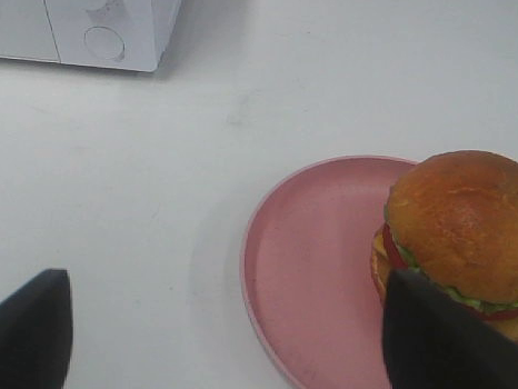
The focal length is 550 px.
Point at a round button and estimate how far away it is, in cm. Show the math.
Position in the image: (102, 40)
Endpoints: (86, 43), (123, 43)
Apparent size = 123 - 86 = 37 px
Actual size ~ 3.5 cm
Distance from the camera = focal length * actual size / apparent size = 550 * 3.5 / 37 = 52.0 cm
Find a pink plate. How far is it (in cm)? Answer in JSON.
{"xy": [312, 303], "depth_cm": 38.2}
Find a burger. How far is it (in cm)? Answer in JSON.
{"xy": [472, 220], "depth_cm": 31.8}
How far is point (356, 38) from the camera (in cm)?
59.4
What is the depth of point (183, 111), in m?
0.513
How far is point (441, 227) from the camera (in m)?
0.325
